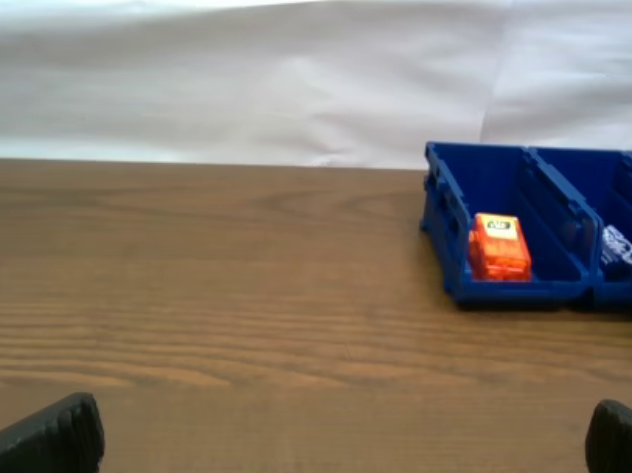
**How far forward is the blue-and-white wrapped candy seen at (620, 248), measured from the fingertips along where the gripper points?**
~319 millimetres.

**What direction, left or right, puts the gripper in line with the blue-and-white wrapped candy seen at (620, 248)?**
Right.

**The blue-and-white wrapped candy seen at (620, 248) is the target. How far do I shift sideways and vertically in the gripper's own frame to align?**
Right 221 millimetres / down 119 millimetres.

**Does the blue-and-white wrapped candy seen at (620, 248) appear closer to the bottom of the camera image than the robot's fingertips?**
No.

